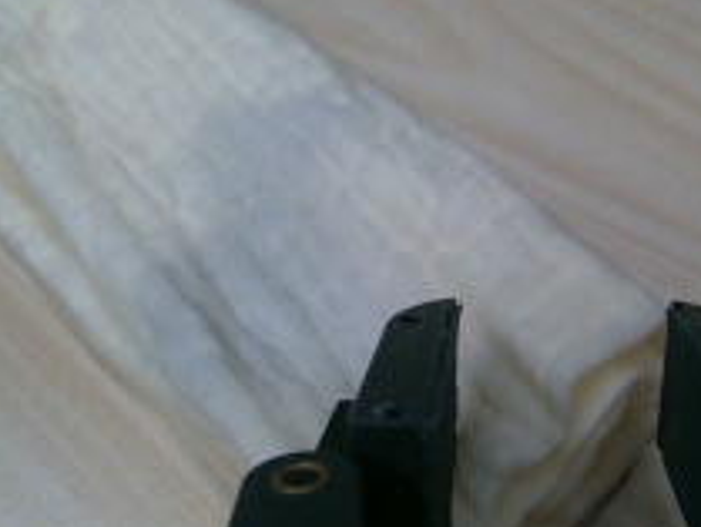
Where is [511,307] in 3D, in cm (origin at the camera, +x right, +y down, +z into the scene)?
(2.5, 0.7, 10.9)

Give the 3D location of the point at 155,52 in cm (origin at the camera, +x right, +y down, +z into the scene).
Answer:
(-4.4, -5.0, 18.7)

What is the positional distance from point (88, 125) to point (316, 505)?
0.14m

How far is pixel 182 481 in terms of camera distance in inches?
5.26

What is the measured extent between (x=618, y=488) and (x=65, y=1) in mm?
177

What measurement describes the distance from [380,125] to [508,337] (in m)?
0.07

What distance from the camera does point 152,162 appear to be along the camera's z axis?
0.17 m

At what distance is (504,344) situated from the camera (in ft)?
0.34

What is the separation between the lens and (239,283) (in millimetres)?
144

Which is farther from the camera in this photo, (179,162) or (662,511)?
(179,162)

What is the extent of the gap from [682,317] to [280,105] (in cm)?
11.0

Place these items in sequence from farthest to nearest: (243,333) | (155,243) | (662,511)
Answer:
(155,243) > (243,333) > (662,511)

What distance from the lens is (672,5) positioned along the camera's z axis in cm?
16.8

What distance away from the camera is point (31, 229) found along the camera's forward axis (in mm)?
172

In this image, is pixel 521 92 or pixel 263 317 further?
pixel 521 92

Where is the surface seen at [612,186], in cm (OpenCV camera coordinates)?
(5.4, -1.6, 14.6)

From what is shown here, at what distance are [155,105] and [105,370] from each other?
65 mm

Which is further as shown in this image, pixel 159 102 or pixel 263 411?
pixel 159 102

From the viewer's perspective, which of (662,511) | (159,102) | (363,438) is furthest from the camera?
(159,102)

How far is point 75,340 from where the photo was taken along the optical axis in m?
0.15

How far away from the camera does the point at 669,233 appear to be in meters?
0.14

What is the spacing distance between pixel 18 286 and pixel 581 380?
126mm

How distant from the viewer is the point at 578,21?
0.17m
